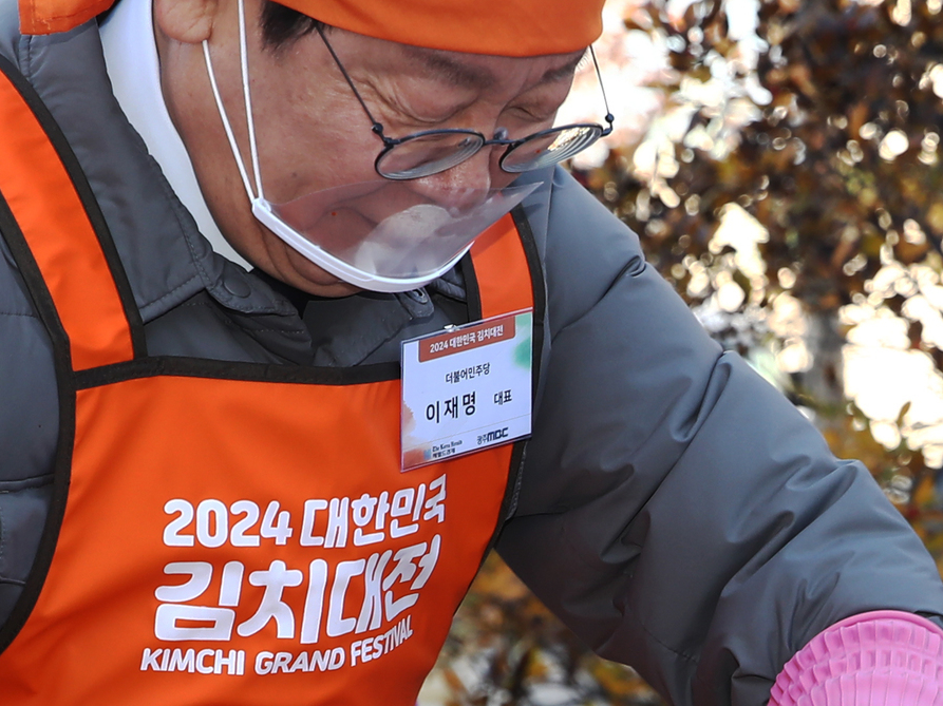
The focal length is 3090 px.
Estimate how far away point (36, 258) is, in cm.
136.2
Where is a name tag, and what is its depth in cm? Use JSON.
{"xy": [468, 388], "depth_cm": 147.2}
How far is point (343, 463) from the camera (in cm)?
143.1
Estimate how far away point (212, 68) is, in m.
1.40
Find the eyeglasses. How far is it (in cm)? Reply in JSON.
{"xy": [472, 139], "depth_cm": 136.8}
